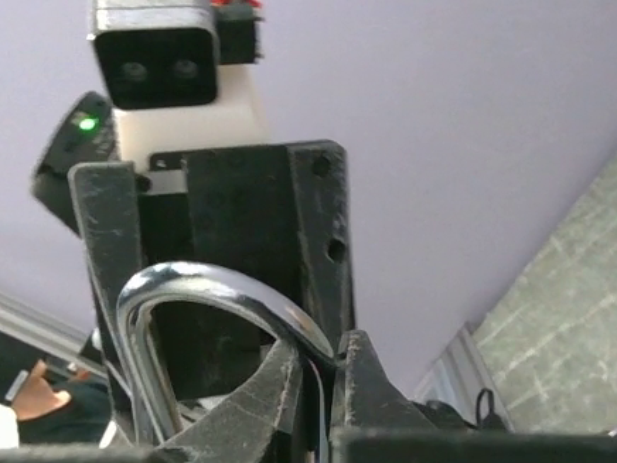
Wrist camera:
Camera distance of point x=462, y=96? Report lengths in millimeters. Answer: approximately 775mm
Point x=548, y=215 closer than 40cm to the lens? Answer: no
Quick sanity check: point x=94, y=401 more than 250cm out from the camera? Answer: no
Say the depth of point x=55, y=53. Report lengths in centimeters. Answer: approximately 77.0cm
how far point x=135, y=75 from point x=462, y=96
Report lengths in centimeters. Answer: approximately 61.2cm
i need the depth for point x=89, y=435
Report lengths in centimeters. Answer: approximately 168.4cm
